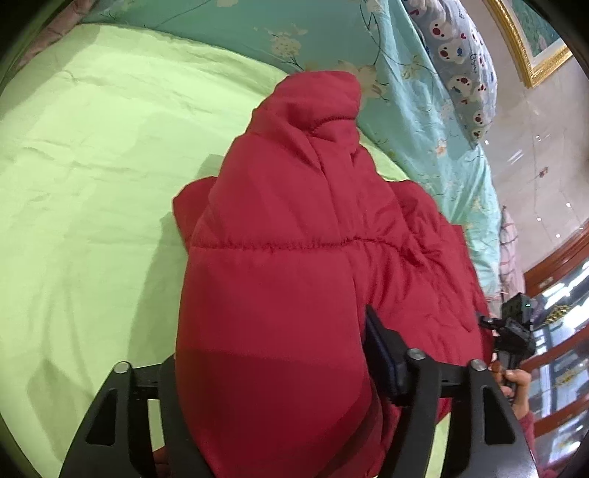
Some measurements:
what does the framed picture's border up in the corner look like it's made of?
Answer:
it looks like gold-coloured wood or moulding.
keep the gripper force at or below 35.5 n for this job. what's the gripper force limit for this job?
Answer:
35.5 n
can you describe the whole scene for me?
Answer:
a puffy red garment lies over a bright green sheet on what looks like a bed, with black gripper fingers at the bottom edge and a hand holding another black device on the right. behind it are a teal floral fabric, a patterned cushion or bedding piece and a shiny pale wall with a gold-framed picture. wooden framing with bright panes shows at the right side.
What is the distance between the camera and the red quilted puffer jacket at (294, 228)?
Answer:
roughly 0.091 m
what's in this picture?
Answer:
a puffy red garment is bunched up on a light green sheet, with black gripper jaws reaching in from the bottom.
